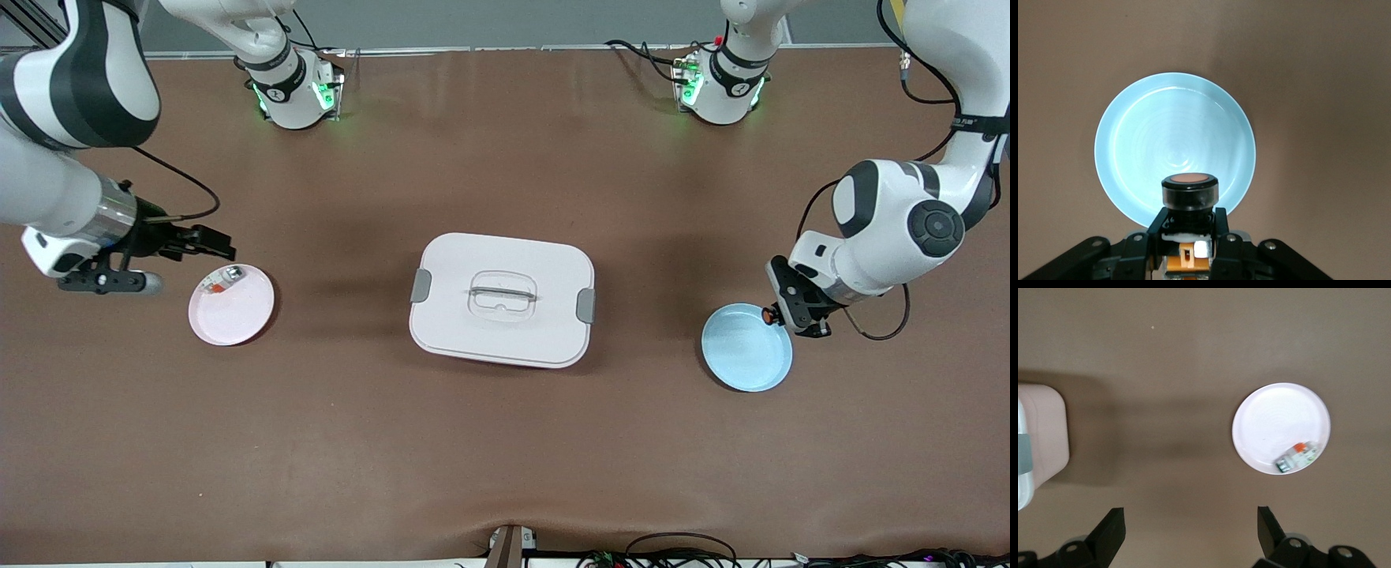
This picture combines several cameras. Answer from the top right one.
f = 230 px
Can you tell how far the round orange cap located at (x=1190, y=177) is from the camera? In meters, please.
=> Around 0.143 meters.
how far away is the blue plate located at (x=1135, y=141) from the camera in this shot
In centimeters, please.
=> Around 27.0 centimeters.
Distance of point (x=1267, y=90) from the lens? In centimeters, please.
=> Around 26.7 centimeters.
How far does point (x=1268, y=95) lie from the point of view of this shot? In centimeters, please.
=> Around 26.7 centimeters.
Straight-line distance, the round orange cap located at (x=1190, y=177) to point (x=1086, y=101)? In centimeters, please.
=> Around 20.2 centimeters.
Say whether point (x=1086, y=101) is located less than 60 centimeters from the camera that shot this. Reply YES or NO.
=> YES.
